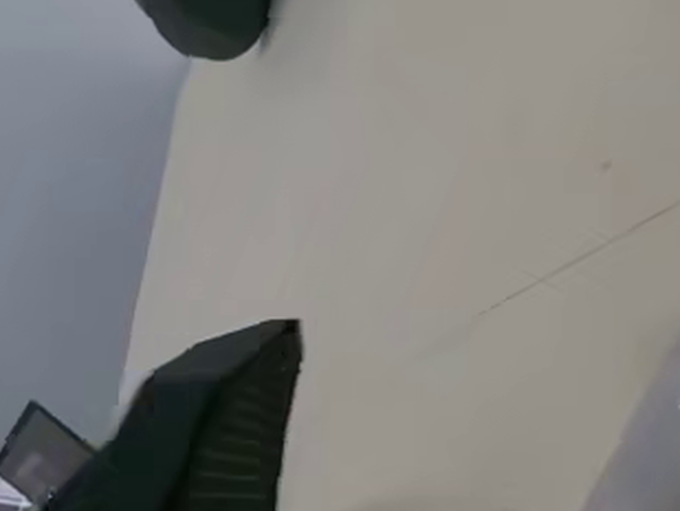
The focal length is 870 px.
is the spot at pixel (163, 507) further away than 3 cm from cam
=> yes
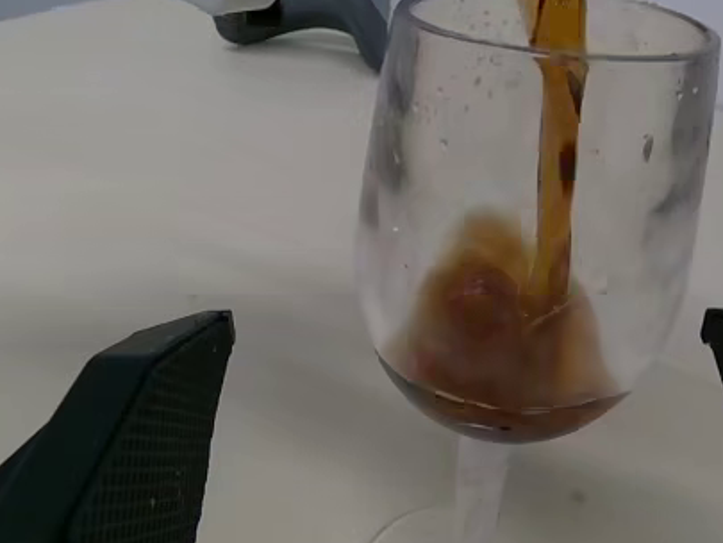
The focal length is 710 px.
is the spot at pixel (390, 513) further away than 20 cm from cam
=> yes
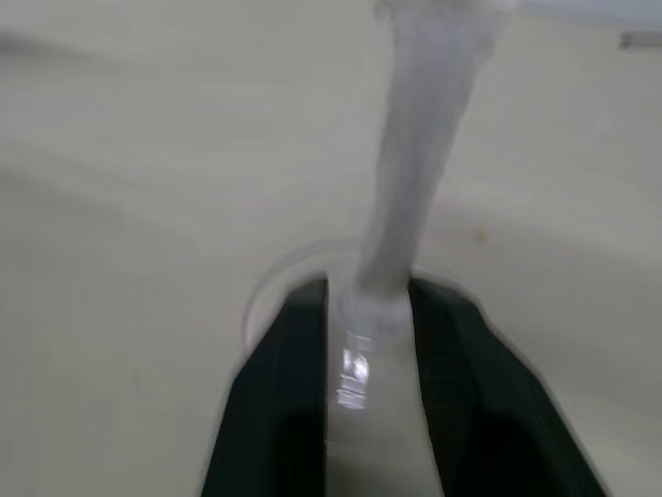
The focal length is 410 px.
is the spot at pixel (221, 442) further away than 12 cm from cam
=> no
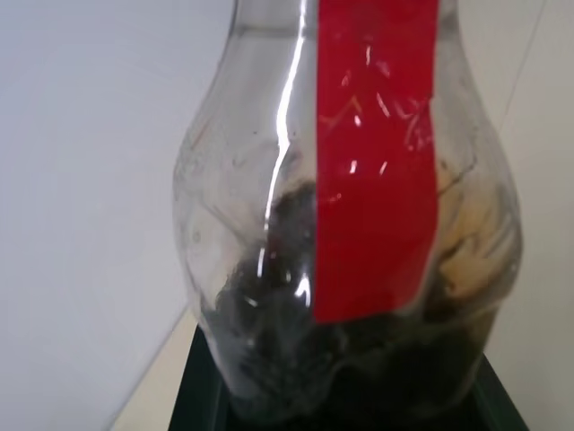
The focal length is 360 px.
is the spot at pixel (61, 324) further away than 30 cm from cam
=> yes
